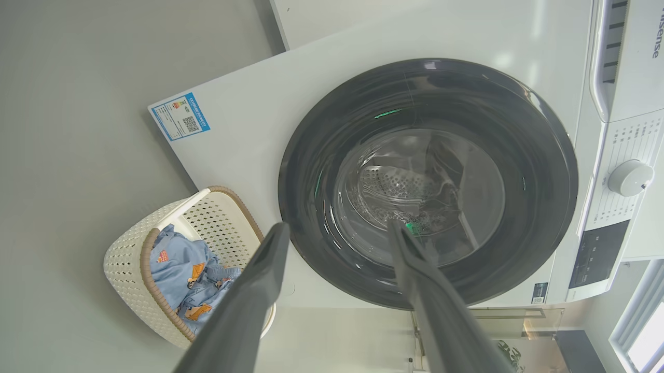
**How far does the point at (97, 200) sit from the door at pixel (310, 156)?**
~13.4 inches.

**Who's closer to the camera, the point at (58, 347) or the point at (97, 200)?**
The point at (58, 347).

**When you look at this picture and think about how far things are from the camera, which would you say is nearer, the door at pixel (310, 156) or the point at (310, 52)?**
The point at (310, 52).

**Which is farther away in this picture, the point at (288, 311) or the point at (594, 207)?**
The point at (288, 311).

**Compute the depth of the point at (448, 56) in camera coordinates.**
~12.6 inches.

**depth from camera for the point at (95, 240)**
~14.8 inches.

